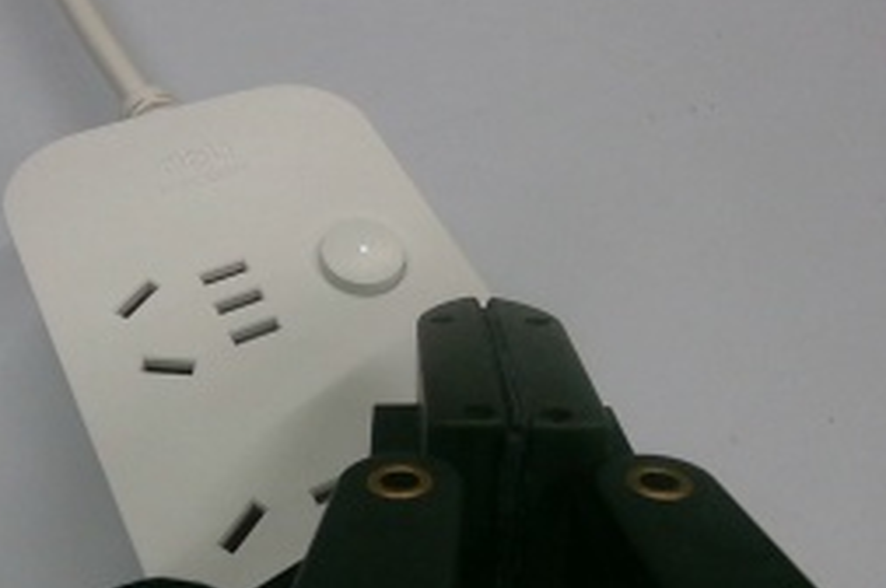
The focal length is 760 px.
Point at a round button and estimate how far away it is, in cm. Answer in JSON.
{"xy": [362, 257], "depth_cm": 12.6}
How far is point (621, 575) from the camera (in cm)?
7.0
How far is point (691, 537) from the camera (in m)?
0.068
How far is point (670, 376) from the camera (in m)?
0.171
